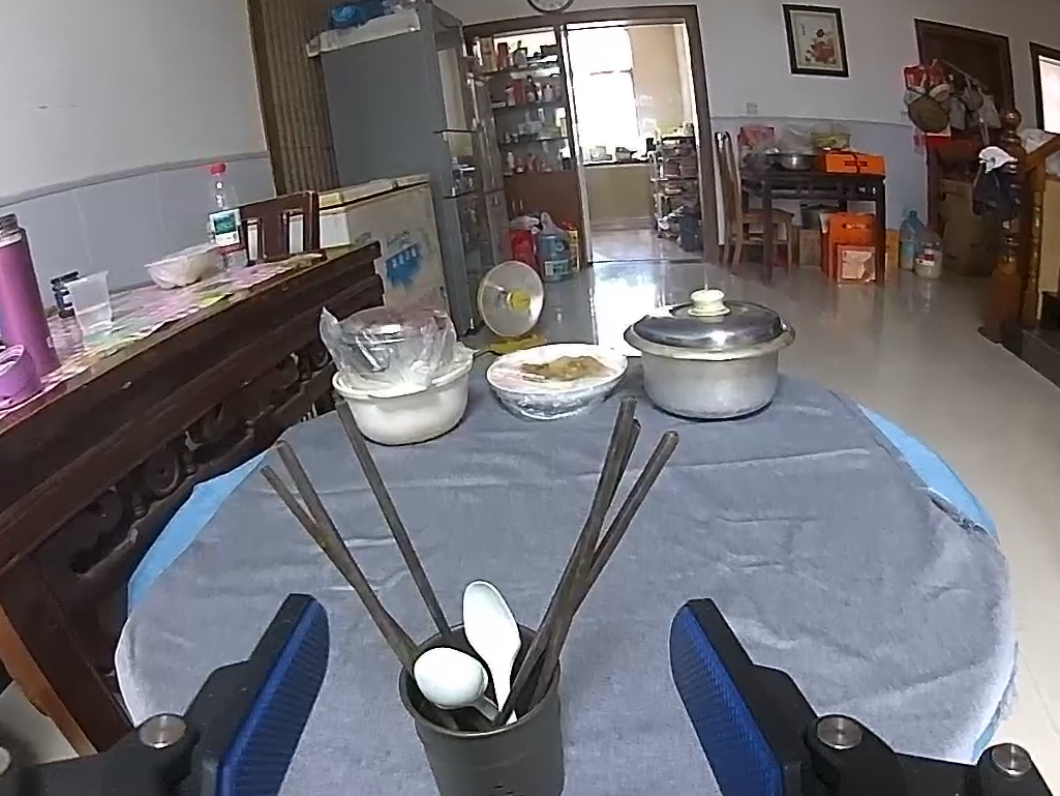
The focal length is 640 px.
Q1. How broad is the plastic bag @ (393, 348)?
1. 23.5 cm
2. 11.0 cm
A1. 2

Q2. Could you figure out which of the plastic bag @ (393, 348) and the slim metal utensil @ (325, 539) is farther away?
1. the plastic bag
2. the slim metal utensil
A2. 1

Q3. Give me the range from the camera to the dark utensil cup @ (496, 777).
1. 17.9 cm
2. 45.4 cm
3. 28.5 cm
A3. 3

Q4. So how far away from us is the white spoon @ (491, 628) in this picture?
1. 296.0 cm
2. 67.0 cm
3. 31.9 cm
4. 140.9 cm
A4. 3

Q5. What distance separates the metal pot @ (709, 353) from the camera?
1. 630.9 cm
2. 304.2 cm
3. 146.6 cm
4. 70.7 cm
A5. 4

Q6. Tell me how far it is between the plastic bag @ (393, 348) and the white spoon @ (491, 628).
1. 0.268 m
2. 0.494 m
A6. 2

